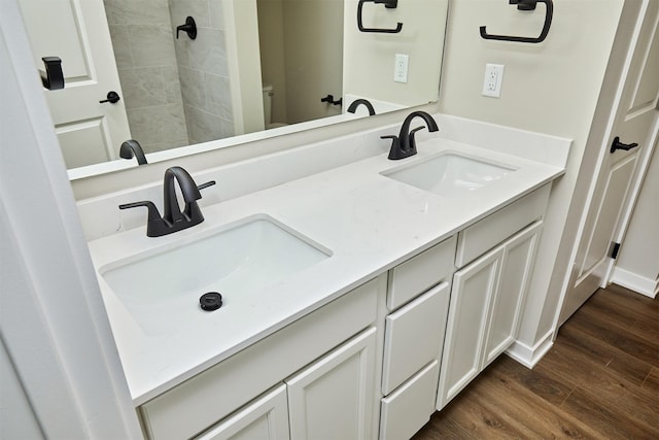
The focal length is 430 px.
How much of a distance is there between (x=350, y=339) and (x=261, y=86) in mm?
807

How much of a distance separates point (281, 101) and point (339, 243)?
0.58 meters

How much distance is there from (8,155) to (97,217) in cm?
77

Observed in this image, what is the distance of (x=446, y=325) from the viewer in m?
1.36

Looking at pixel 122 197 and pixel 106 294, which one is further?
pixel 122 197

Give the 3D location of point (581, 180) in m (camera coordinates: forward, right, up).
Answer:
(1.62, 0.95, 0.15)

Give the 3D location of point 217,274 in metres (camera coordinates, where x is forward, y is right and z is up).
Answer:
(1.15, -0.30, -0.15)

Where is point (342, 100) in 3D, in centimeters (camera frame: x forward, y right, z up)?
(160, 5, 44)

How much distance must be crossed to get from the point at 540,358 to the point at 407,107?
4.13 feet

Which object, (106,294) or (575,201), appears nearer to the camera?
(106,294)

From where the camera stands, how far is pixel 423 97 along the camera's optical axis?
72.3 inches

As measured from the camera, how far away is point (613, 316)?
2.20m

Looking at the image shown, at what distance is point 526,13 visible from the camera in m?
1.52

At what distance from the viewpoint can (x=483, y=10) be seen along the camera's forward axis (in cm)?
163

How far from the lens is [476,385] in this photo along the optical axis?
179cm

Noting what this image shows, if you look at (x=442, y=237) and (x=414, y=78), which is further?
(x=414, y=78)

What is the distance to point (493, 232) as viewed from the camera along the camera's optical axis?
1.38 metres

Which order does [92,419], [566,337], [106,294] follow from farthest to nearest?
[566,337]
[106,294]
[92,419]

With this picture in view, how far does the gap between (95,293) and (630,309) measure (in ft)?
8.48

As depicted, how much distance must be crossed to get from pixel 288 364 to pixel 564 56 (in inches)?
54.2

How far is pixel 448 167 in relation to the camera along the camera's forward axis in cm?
178

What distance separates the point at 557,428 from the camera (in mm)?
1609

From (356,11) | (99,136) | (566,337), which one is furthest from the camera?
(566,337)
